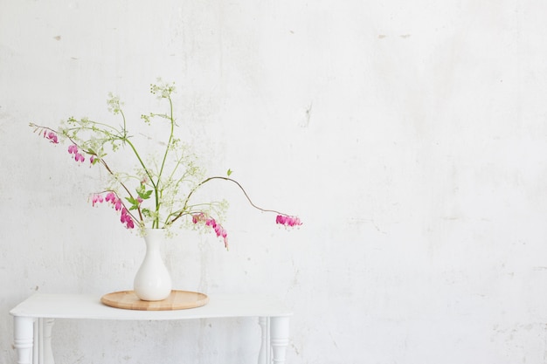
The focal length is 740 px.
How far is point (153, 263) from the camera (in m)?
2.27
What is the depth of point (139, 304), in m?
2.23
